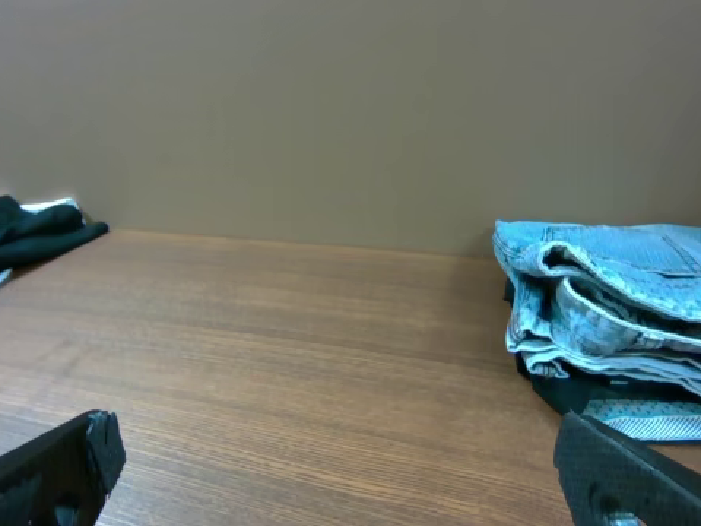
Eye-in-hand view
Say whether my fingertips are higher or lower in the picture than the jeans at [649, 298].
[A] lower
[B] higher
A
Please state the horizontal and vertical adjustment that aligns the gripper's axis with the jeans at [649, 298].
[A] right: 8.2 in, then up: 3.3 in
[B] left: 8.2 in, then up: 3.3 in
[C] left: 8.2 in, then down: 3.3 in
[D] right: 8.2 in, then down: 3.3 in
D
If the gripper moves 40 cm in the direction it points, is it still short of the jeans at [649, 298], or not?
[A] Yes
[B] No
B
